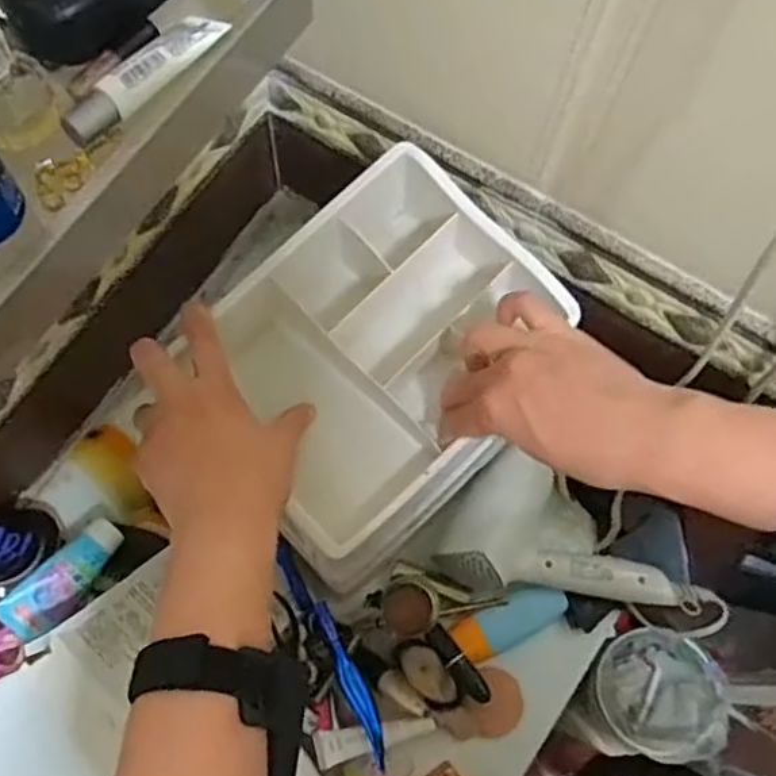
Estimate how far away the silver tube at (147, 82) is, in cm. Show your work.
Endpoints: (70, 139), (217, 20)
Physical size ≈ 9.3 cm
Apparent size = √((217 − 70)² + (139 − 20)²) = 189 px
Focal length ≈ 770 px
Depth = focal length × physical size / apparent size = 770 × 9.3 / 189 = 37.9 cm
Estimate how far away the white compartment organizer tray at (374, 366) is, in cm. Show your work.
Endpoints: (552, 273), (289, 538)
Physical size ≈ 25.3 cm
Apparent size = √((552 − 289)² + (538 − 273)²) = 373 px
Depth = focal length × physical size / apparent size = 770 × 25.3 / 373 = 52.2 cm
